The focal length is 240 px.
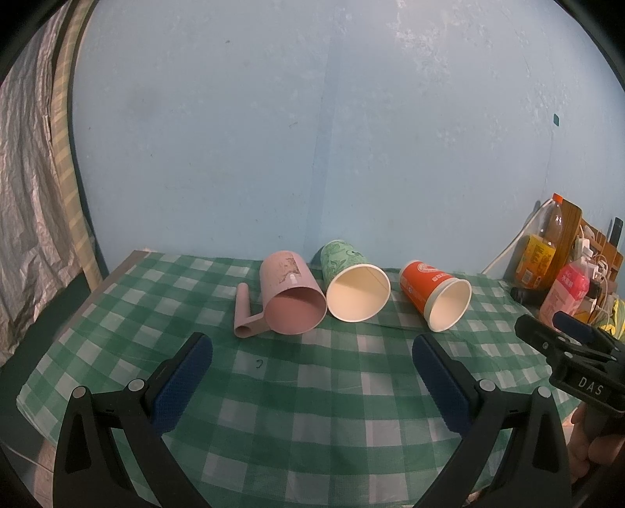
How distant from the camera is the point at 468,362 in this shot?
260 mm

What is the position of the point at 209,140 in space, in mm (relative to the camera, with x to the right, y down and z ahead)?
(-164, -199, 325)

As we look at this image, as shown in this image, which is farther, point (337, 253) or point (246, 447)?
point (337, 253)

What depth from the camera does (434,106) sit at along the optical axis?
303 mm

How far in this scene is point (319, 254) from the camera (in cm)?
43.5

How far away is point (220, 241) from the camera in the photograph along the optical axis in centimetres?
41.2

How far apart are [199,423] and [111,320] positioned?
20.1 cm

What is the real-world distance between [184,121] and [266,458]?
1.505 feet

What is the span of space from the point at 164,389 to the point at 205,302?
272mm

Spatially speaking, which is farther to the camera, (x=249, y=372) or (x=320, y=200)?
(x=320, y=200)

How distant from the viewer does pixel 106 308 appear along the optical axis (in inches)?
10.01

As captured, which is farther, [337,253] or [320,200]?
[320,200]

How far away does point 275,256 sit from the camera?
31.7cm

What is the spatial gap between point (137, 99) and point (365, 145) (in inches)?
16.43

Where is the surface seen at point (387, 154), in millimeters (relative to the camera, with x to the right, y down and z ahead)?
(125, -178, 350)

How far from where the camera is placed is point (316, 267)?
1.417ft

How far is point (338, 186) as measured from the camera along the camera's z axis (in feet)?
1.233

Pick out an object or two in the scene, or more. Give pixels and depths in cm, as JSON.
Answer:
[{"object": "green paper cup", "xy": [353, 281], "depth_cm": 35.0}, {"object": "green checked tablecloth", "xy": [312, 390], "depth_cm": 22.0}, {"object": "pink handled mug", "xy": [291, 299], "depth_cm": 31.5}, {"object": "orange paper cup", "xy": [435, 293], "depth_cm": 29.2}]
